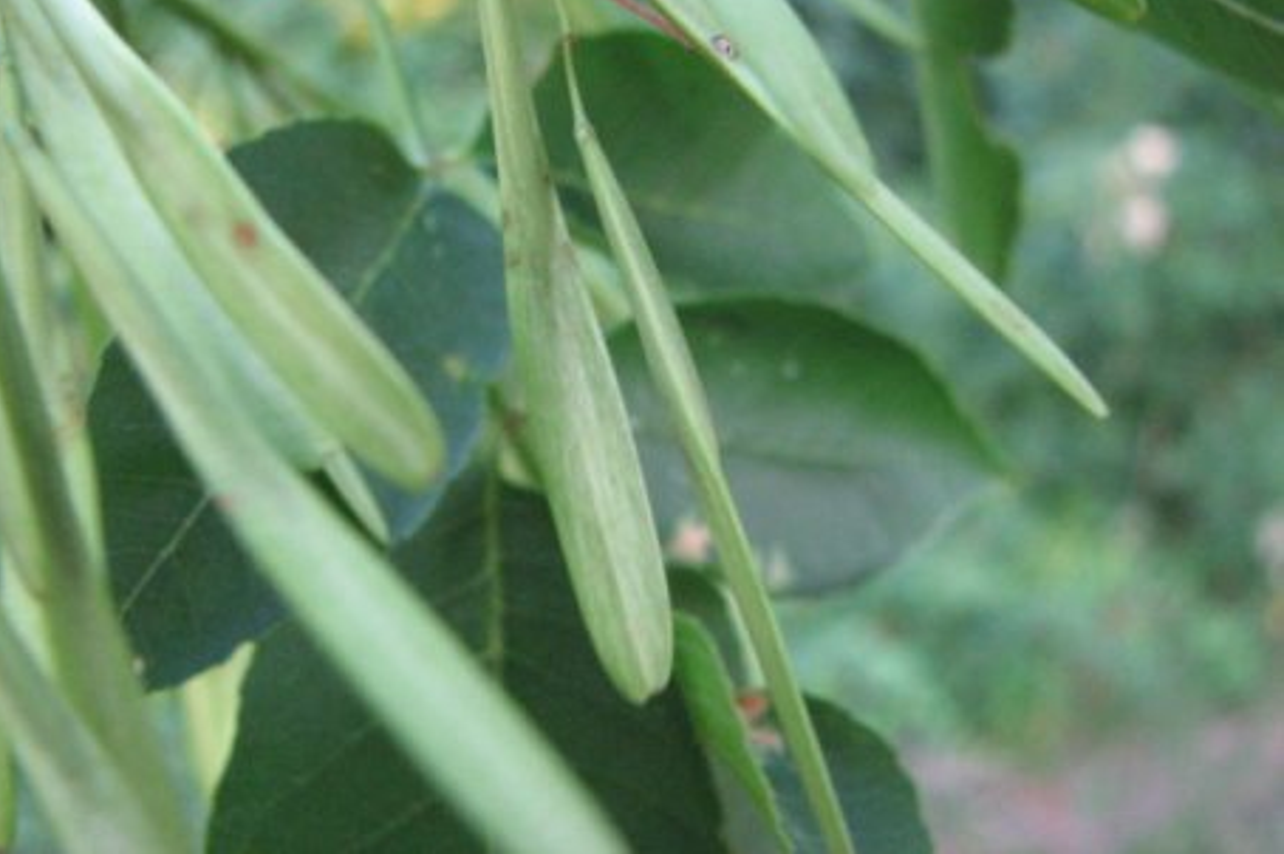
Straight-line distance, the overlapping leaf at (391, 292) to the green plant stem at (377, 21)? 1.2 inches.
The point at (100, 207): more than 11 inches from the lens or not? No.
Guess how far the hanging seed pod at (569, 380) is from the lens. 6.1 inches.
